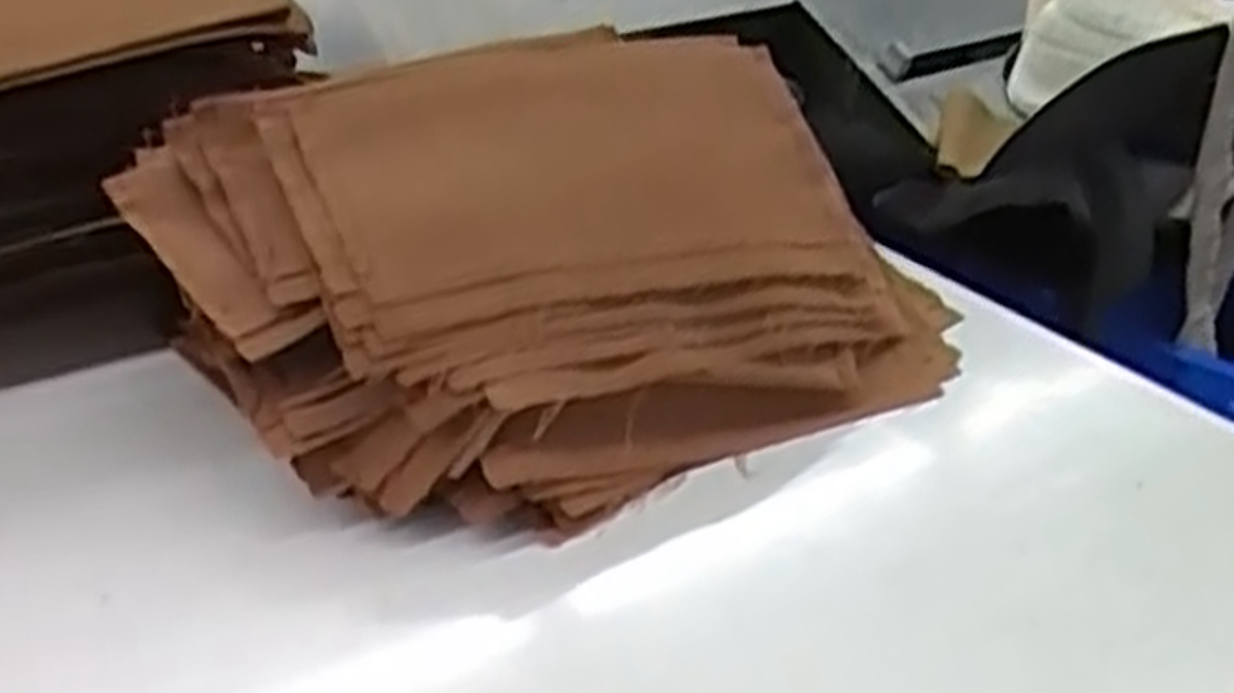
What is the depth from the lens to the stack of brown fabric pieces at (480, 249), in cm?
52.9
